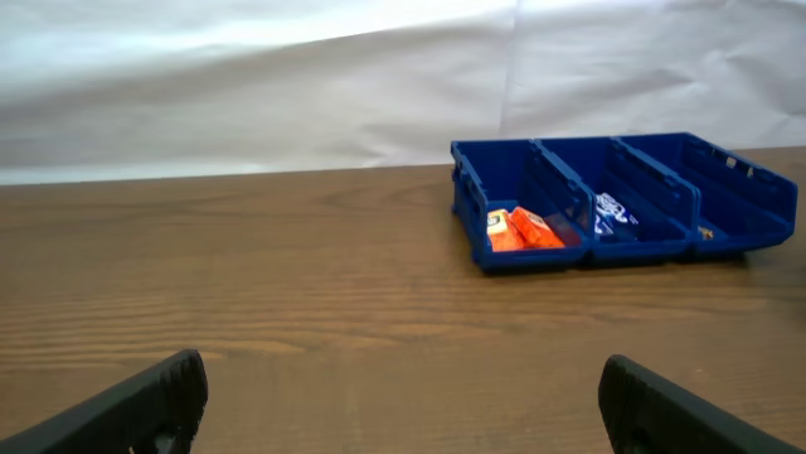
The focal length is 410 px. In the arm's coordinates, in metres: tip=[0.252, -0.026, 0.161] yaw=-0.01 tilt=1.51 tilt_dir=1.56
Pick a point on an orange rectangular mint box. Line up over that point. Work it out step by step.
Orange rectangular mint box: at (533, 227)
Going straight down, the gripper lands: below the image
Offset right in the image ≈ 0.116 m
Offset up in the image ≈ 0.280 m
Image right, in the arm's axes = (cos(yaw), sin(yaw)) = (cos(-0.01), sin(-0.01)) = (1.000, -0.010)
Image up, in the arm's axes = (-sin(yaw), cos(yaw)) = (0.010, 1.000)
Move = offset right × image right + offset up × image up = 0.116 × (1.000, -0.010) + 0.280 × (0.010, 1.000) = (0.119, 0.279) m
Target = tip + move = (0.252, -0.026) + (0.119, 0.279) = (0.371, 0.253) m
Distance to move = √(0.119² + 0.279²) = 0.303 m
Lined up before the move (within 0.02 m)? 0.303 ≥ 0.02, so no
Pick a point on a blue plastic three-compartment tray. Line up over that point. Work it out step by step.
Blue plastic three-compartment tray: at (681, 182)
Going straight down, the gripper lands: below the image
Offset right in the image ≈ 0.248 m
Offset up in the image ≈ 0.295 m
Image right, in the arm's axes = (cos(yaw), sin(yaw)) = (cos(-0.01), sin(-0.01)) = (1.000, -0.010)
Image up, in the arm's axes = (-sin(yaw), cos(yaw)) = (0.010, 1.000)
Move = offset right × image right + offset up × image up = 0.248 × (1.000, -0.010) + 0.295 × (0.010, 1.000) = (0.251, 0.293) m
Target = tip + move = (0.252, -0.026) + (0.251, 0.293) = (0.503, 0.267) m
Distance to move = √(0.251² + 0.293²) = 0.386 m
Lined up before the move (within 0.02 m)? 0.386 ≥ 0.02, so no
